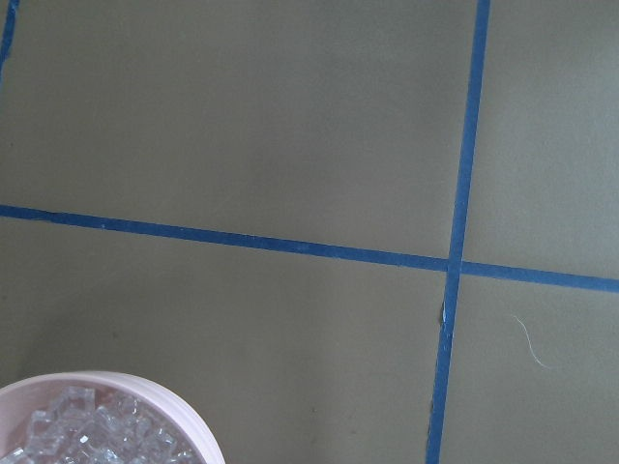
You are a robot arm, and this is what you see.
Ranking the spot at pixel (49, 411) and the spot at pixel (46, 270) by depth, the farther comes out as the spot at pixel (46, 270).
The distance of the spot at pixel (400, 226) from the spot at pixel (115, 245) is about twenty-three centimetres.
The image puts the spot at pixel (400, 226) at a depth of thirty-six centimetres.
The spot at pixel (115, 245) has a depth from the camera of thirty-seven centimetres.
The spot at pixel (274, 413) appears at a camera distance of thirty-six centimetres.
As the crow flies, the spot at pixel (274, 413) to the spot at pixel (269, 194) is seventeen centimetres.
